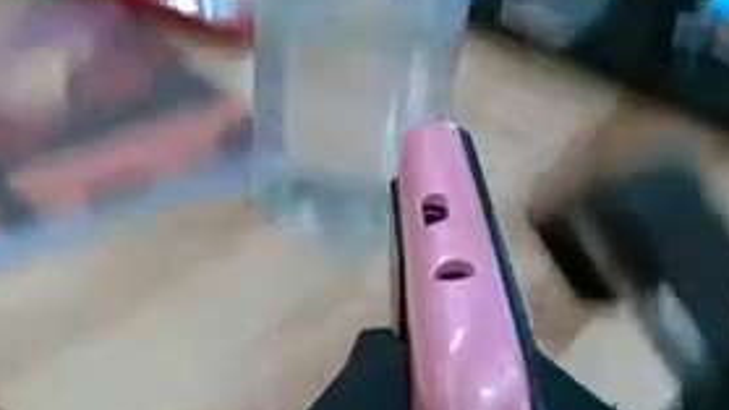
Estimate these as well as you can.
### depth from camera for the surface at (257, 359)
306 mm.

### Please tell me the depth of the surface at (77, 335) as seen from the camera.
306 mm.

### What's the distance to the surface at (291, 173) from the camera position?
355 mm.

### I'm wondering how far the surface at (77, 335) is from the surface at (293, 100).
122 mm.

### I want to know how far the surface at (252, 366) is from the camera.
302 mm.

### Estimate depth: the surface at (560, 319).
338 mm.

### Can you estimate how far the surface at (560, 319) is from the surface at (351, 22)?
143 mm.

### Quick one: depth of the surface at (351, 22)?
316 mm.

